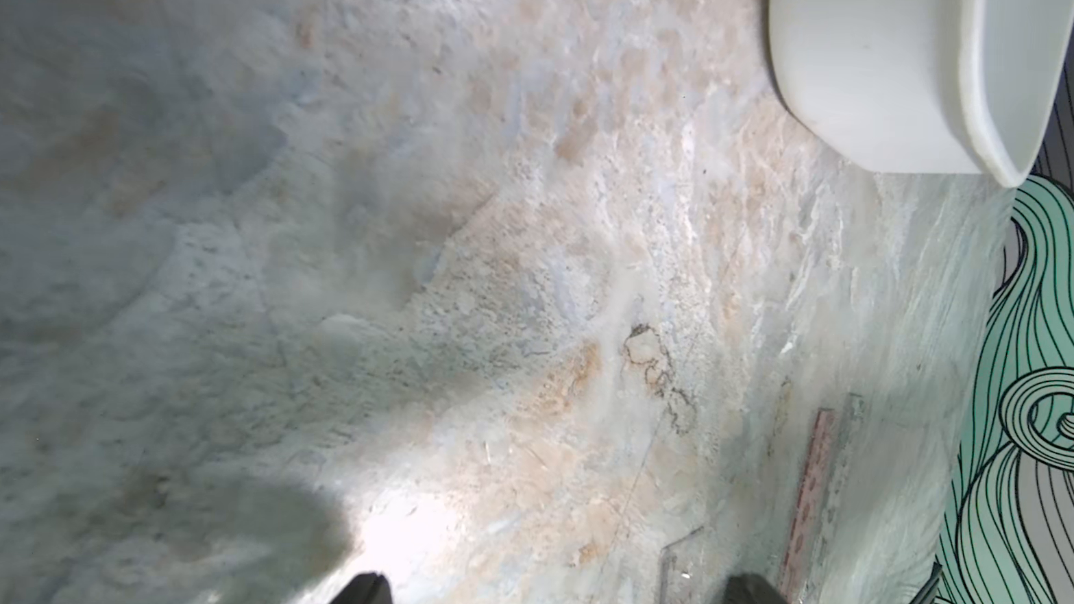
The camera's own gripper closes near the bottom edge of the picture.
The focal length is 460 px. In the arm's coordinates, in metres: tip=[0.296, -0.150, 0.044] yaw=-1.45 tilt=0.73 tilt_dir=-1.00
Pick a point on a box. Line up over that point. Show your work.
Box: at (891, 61)
Spot straight below the gripper: (468, 516)
Gap right in the picture ≈ 0.126 m
Gap up in the picture ≈ 0.121 m
Picture right, in the arm's axes = (cos(yaw), sin(yaw)) = (cos(-1.45), sin(-1.45)) = (0.121, -0.993)
Picture up, in the arm's axes = (-sin(yaw), cos(yaw)) = (0.993, 0.121)
Move = gap right × picture right + gap up × picture up = 0.126 × (0.121, -0.993) + 0.121 × (0.993, 0.121) = (0.135, -0.110) m
Target = tip + move = (0.296, -0.150) + (0.135, -0.110) = (0.431, -0.260) m
Distance to move = √(0.135² + (-0.110)²) = 0.174 m
Lined up before the move (within 0.02 m)? 0.174 ≥ 0.02, so no
